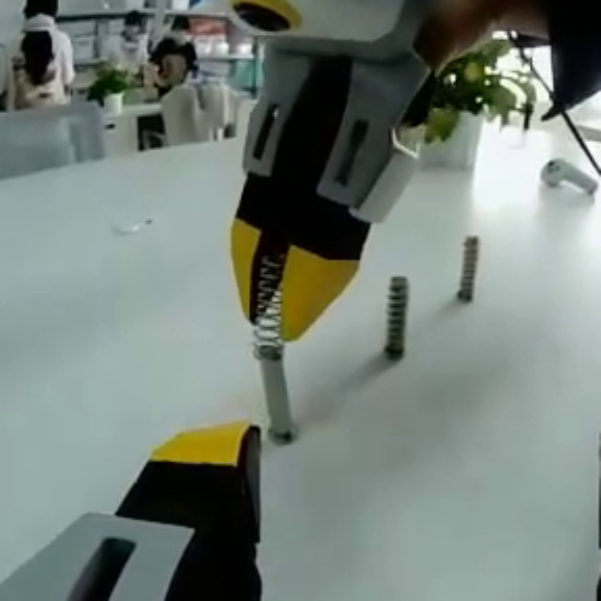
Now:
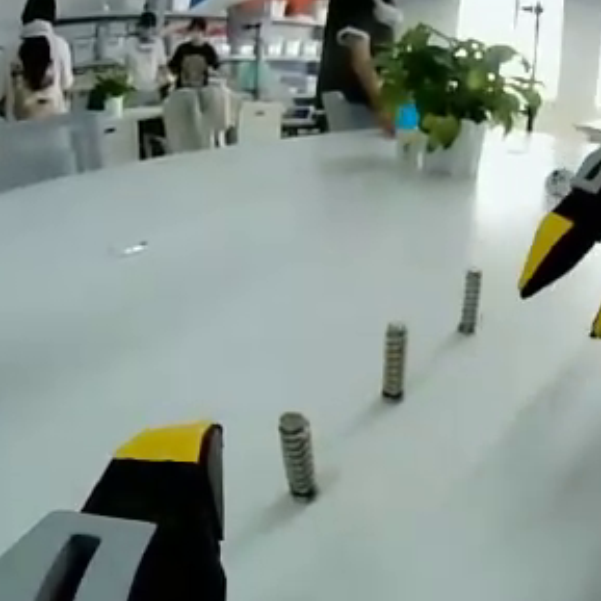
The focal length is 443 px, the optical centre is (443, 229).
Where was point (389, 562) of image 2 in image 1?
[390, 502]
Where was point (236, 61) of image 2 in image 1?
[234, 60]
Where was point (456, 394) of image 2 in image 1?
[455, 352]
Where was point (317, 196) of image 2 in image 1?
hidden
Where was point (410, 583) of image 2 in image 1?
[411, 522]
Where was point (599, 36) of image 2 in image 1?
hidden
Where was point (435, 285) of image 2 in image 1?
[434, 260]
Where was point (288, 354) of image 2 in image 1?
hidden
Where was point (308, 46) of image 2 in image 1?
hidden
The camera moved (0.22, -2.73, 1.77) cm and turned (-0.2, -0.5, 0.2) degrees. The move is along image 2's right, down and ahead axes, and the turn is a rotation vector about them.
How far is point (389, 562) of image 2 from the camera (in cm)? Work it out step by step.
In image 1: (390, 502)
Lens distortion: too large to triangulate
Depth ≈ 16.4 cm
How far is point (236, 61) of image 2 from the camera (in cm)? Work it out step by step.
In image 1: (234, 60)
Lens distortion: too large to triangulate
Depth ≈ 397.1 cm
